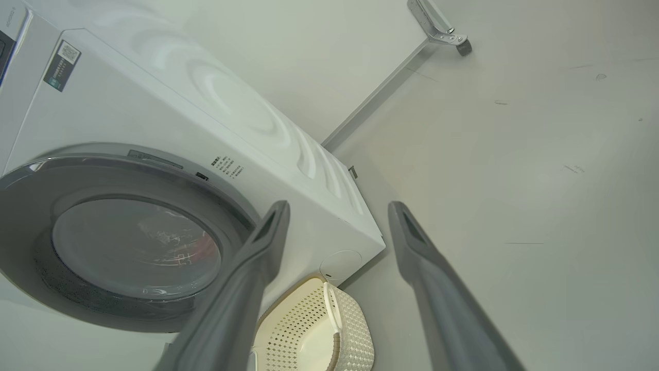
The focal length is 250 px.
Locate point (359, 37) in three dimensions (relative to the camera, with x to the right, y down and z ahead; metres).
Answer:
(0.108, -0.592, 0.890)

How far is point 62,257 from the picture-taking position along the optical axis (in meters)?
0.471

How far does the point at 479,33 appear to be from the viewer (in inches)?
33.07

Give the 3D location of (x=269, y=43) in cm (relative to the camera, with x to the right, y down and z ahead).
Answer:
(-20.7, -55.0, 85.6)

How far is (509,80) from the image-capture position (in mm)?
644

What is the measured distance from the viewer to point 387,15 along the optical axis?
0.865 meters

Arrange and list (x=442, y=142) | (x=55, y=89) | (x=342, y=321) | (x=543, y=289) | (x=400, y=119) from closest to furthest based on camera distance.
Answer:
(x=55, y=89), (x=543, y=289), (x=342, y=321), (x=442, y=142), (x=400, y=119)

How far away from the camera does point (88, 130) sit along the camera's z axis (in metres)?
0.356

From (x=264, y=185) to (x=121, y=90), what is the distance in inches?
9.48

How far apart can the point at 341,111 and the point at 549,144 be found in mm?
719

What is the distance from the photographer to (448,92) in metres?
0.800

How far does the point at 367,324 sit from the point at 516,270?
327 millimetres

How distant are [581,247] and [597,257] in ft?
0.085

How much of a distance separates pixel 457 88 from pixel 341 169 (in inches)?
17.81

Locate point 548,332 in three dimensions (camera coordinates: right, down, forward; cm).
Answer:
(31.9, 19.0, 34.9)

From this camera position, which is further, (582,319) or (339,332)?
(339,332)

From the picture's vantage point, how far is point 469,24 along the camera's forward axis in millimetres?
906

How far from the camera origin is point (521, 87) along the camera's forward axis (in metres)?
0.604

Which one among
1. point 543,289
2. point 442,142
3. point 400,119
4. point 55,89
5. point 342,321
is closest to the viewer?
point 55,89

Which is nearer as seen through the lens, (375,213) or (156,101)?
(156,101)

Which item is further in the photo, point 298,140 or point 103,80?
point 298,140

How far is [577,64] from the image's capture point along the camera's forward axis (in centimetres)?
52.3

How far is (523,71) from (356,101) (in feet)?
1.836
